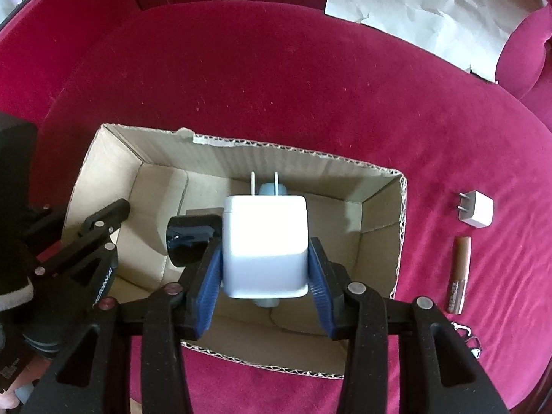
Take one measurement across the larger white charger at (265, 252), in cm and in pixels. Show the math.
Real span: about 4.9 cm
Edge pixels: (265, 195), (265, 299)
Span in pixels = 299 - 195 = 104 px
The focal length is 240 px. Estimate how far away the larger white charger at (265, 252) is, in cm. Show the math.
Depth = focal length * real span / span in pixels = 240 * 4.9 / 104 = 11.3 cm
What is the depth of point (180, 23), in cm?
28.0
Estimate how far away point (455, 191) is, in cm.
17.8
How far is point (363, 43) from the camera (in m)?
0.241
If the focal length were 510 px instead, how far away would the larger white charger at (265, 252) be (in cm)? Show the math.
Depth = focal length * real span / span in pixels = 510 * 4.9 / 104 = 24.0 cm
